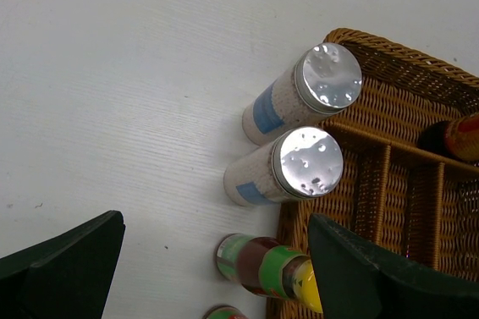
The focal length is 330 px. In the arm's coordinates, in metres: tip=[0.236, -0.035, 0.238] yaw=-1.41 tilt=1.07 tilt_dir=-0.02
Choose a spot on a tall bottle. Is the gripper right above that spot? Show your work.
Tall bottle: pixel (272, 270)
Going straight down, the gripper lands at: (157, 227)
Offset right in the image: about 0.069 m
Offset up in the image: about -0.032 m
Image right, in the arm's axes = (cos(yaw), sin(yaw)) = (cos(-1.41), sin(-1.41)) = (0.160, -0.987)
Image up, in the arm's axes = (-sin(yaw), cos(yaw)) = (0.987, 0.160)
Move = offset right * image right + offset up * image up = 0.069 * (0.160, -0.987) + (-0.032) * (0.987, 0.160) = (-0.021, -0.073) m
Target = tip + move = (0.236, -0.035) + (-0.021, -0.073) = (0.215, -0.108) m
Length of the move = sqrt((-0.021)^2 + (-0.073)^2) = 0.076 m
Lined up (within 0.02 m)? 0.076 >= 0.02, so no
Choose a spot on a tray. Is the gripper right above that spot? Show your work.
Tray: pixel (428, 206)
Going straight down, the gripper lands at: (157, 227)
Offset right in the image: about 0.333 m
Offset up in the image: about 0.028 m
Image right, in the arm's axes = (cos(yaw), sin(yaw)) = (cos(-1.41), sin(-1.41)) = (0.160, -0.987)
Image up, in the arm's axes = (-sin(yaw), cos(yaw)) = (0.987, 0.160)
Move = offset right * image right + offset up * image up = 0.333 * (0.160, -0.987) + 0.028 * (0.987, 0.160) = (0.081, -0.324) m
Target = tip + move = (0.236, -0.035) + (0.081, -0.324) = (0.317, -0.359) m
Length of the move = sqrt(0.081^2 + (-0.324)^2) = 0.334 m
Lined up (within 0.02 m)? 0.334 >= 0.02, so no
